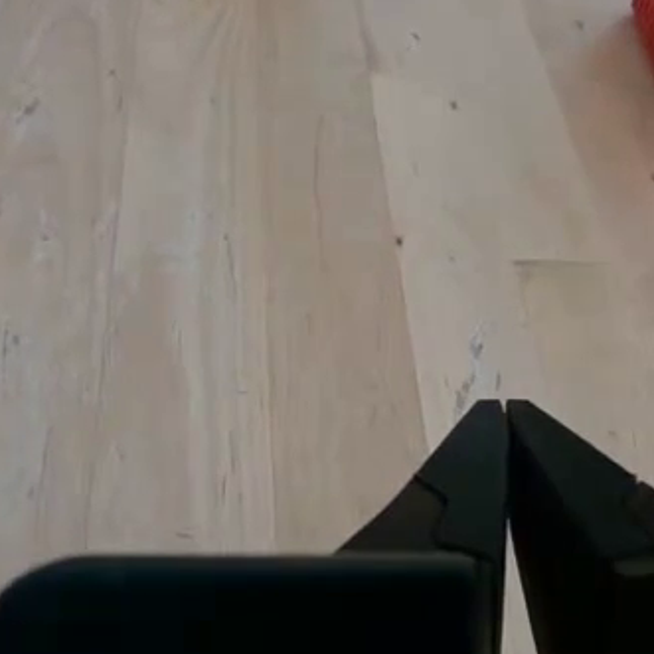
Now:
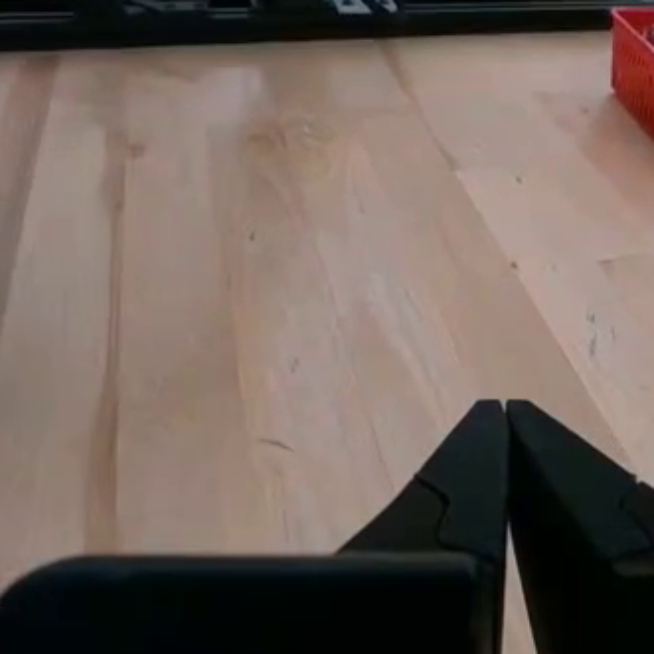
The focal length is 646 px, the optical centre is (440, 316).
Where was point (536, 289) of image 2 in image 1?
[416, 286]
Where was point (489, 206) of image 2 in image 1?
[398, 138]
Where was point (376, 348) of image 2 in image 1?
[148, 337]
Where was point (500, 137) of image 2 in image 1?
[453, 34]
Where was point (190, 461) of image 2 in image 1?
out of view
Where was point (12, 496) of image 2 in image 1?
out of view
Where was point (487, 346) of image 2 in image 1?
[313, 366]
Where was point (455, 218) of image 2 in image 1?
[344, 146]
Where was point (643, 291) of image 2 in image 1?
[559, 319]
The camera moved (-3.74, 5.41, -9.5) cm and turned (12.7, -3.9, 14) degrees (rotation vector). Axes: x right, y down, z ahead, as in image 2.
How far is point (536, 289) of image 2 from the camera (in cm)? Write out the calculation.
In image 1: (416, 286)
Lens distortion: small
Corrected for the turn = (416, 286) rotated by (-12.7, 3.9, -14) degrees = (471, 430)
Disparity in y = 430 - 289 = 141 px
Pixels from centre = 430 - 316 = 114 px
Depth = (focal length * move down - pixels from centre * move ahead) / disparity = (646 * 5.41 - 114 * (-9.5)) / 141 = (3494.86 - (-1083)) / 141 = 4577.86 / 141 = 32.5 cm
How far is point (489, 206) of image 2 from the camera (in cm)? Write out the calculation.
In image 1: (398, 138)
Lens distortion: small
Corrected for the turn = (398, 138) rotated by (-12.7, 3.9, -14) degrees = (419, 294)
Disparity in y = 294 - 206 = 88 px
Pixels from centre = 294 - 316 = -22 px
Depth = (focal length * move down - pixels from centre * move ahead) / disparity = (646 * 5.41 - (-22) * (-9.5)) / 88 = (3494.86 - 209) / 88 = 3285.86 / 88 = 37.3 cm
